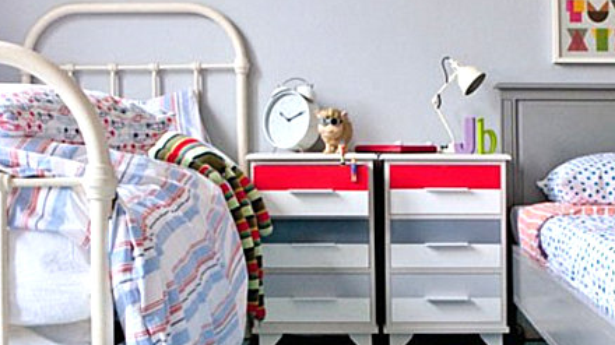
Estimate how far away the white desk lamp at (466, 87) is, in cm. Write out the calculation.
Opposite edges: (483, 71), (450, 150)
Physical size ≈ 30.4 cm
Size in pixels = √((483 − 450)² + (150 − 71)²) = 86 px
Focal length ≈ 950 px
Depth = focal length × physical size / size in pixels = 950 × 30.4 / 86 = 335.8 cm
